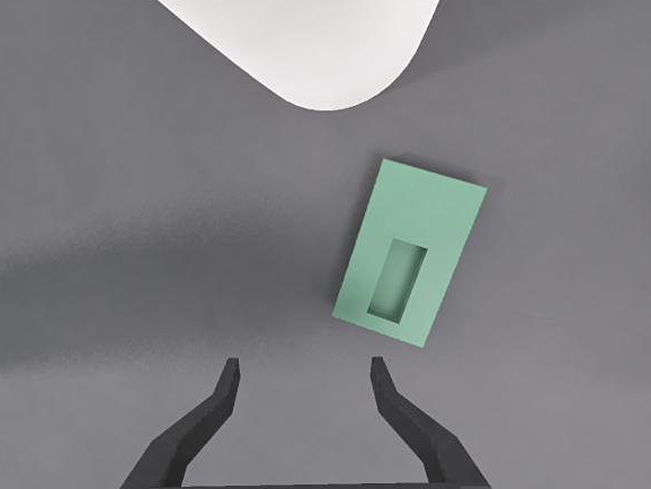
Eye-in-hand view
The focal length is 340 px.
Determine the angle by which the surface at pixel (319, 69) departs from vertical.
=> 3 deg.
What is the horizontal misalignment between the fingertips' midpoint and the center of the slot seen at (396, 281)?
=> 5.1 cm.
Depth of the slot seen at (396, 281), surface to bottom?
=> 0.9 cm.
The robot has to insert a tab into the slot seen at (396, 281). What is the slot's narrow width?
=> 1.8 cm.
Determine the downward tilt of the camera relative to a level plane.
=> 79 deg.
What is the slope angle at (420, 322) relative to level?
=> 0 deg.
